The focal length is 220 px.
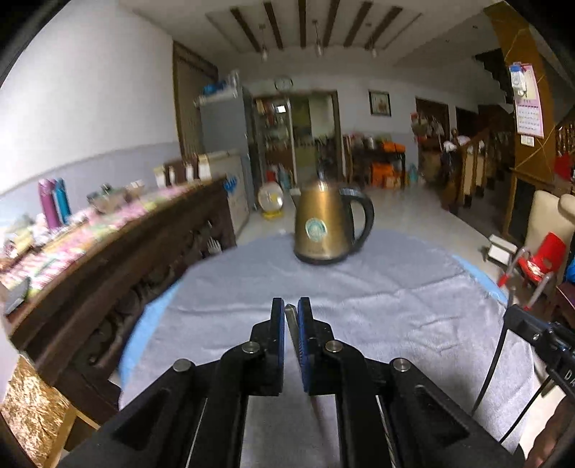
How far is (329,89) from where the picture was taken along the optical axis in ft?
11.942

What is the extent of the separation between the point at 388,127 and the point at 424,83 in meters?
1.592

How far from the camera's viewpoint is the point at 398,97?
348.8 cm

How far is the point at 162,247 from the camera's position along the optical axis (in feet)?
1.757

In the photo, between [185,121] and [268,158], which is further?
[268,158]

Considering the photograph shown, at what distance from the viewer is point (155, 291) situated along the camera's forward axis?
497 mm

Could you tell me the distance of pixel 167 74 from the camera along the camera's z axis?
5.364ft

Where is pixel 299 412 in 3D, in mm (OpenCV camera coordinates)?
(17, 228, 242)

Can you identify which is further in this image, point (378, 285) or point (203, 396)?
point (378, 285)

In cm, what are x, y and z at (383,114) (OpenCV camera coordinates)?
(205.0, -281.0, 373.9)

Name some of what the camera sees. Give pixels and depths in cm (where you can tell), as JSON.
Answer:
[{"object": "red chair", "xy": [542, 259]}, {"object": "gold kettle", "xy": [323, 226], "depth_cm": 54.1}, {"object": "dark wooden sideboard", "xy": [125, 259], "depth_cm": 39.3}, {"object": "flat metal utensil handle", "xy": [293, 324]}, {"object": "grey cloth", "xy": [377, 306], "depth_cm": 41.7}]

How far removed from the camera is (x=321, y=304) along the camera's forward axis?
1.460 feet

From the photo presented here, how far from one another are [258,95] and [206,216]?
4.264 metres

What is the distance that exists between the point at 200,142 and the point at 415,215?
9.827ft

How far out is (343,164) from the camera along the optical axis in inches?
171.32

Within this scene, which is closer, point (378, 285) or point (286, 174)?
point (378, 285)

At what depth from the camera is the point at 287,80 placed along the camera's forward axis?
3605 mm

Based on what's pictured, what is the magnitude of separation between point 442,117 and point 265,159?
4279 millimetres
